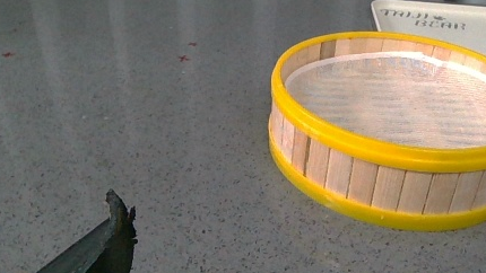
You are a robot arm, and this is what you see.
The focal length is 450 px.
1. How far is the yellow-rimmed wooden steamer basket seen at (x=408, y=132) from where the fingertips are?
11.4 inches
